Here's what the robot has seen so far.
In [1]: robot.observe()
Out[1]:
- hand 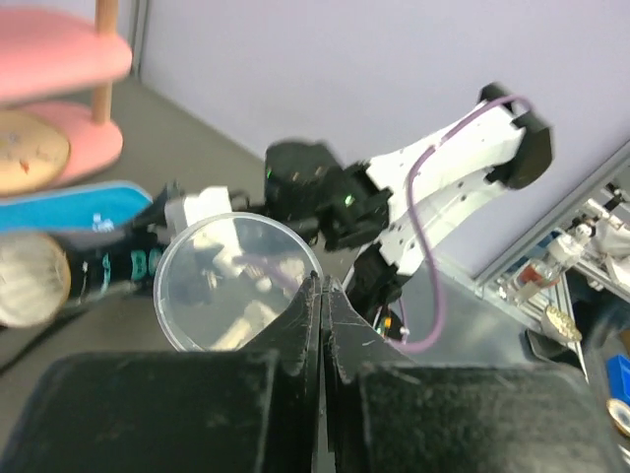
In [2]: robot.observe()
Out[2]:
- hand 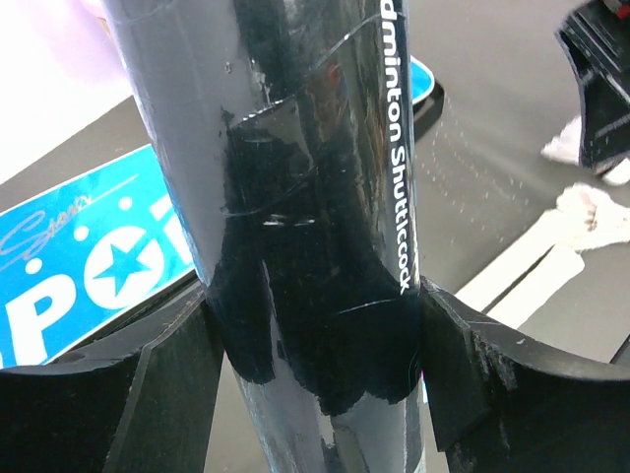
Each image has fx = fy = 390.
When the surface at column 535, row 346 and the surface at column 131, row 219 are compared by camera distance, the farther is the surface at column 131, row 219.
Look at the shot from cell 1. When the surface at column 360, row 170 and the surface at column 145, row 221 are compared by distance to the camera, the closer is the surface at column 145, row 221.
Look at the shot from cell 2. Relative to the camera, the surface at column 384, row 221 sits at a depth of 93 mm.
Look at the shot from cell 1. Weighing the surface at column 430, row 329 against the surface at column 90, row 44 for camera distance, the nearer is the surface at column 90, row 44.
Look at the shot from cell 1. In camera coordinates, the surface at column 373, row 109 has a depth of 802 mm.
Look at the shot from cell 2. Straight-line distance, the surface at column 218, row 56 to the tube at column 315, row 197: 33 mm.
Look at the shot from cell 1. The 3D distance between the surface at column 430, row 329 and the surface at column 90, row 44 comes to 770 mm.
